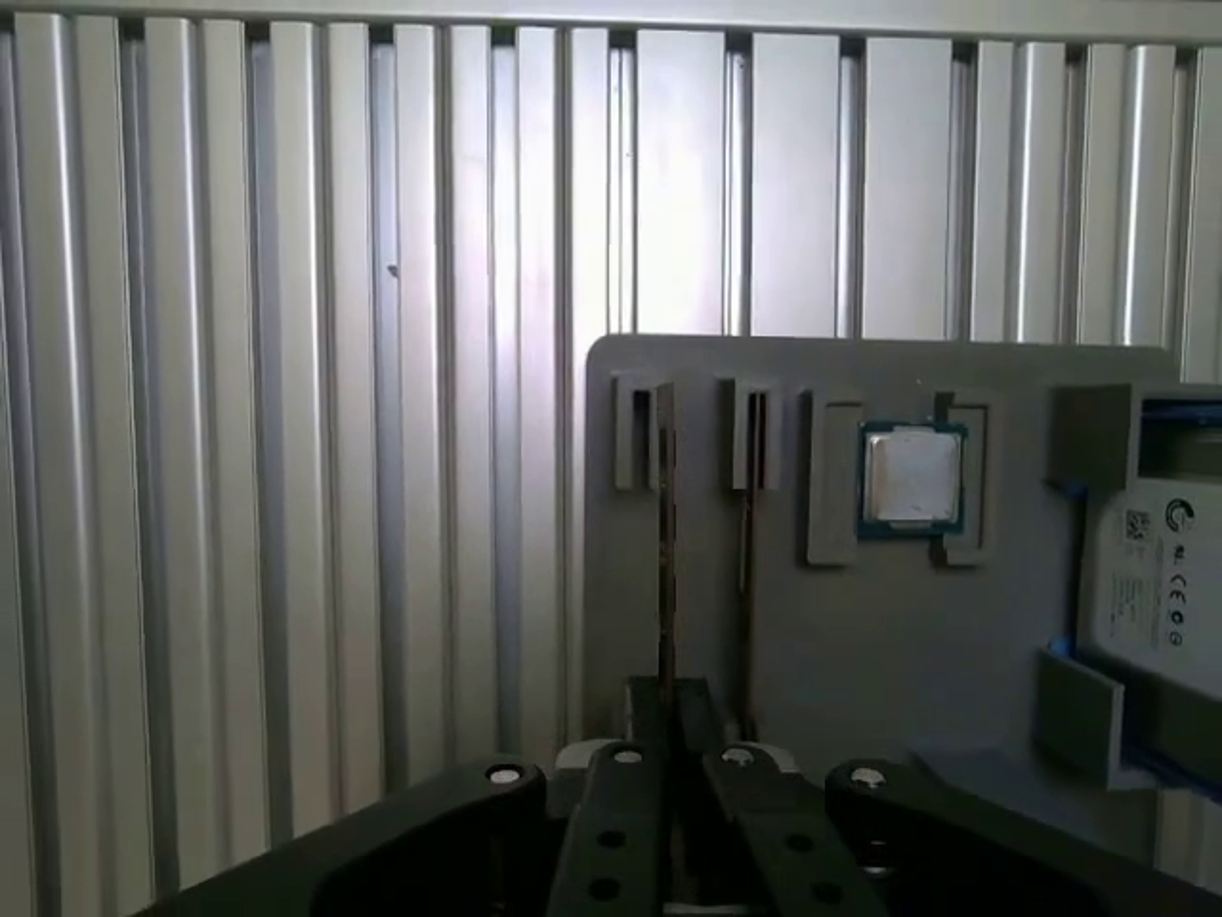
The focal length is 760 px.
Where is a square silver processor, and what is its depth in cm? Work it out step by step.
Pixel: (909, 478)
Opposite edges: (910, 524), (913, 427)
Span in the image = sqrt((913 - 910)^2 + (524 - 427)^2) = 97 px
Actual span: about 3.2 cm
Depth = focal length * actual span / span in the image = 760 * 3.2 / 97 = 25.1 cm
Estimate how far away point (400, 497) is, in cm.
25.6
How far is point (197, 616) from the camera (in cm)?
25.4
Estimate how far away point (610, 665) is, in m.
0.25
